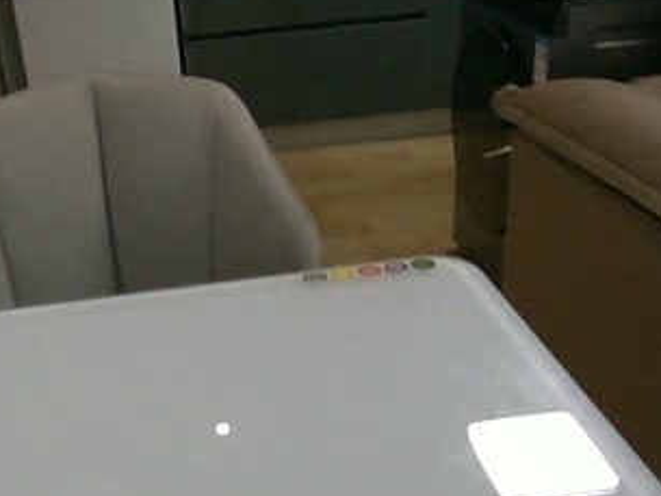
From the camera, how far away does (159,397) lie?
27.66 inches

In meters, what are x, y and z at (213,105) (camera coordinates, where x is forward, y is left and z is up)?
(1.001, 0.137, 0.167)

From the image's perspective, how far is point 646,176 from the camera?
1342mm

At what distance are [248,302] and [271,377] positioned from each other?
131mm

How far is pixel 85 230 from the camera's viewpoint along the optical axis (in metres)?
0.993

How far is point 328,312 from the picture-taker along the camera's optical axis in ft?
2.676

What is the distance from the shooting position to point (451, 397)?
696 mm

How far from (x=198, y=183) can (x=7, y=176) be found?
0.219 m

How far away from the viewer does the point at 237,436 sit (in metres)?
0.659

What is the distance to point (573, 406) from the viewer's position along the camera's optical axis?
2.245 ft

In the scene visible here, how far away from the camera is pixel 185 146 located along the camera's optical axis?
98.9 centimetres

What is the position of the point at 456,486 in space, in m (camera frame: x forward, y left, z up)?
(0.608, -0.085, -0.165)

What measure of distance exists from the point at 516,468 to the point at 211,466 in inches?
8.54

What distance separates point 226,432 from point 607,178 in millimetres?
955

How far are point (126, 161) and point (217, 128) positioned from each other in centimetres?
11.3

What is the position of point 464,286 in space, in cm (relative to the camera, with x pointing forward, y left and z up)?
(85.5, -12.7, -3.8)

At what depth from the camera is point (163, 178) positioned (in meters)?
0.991
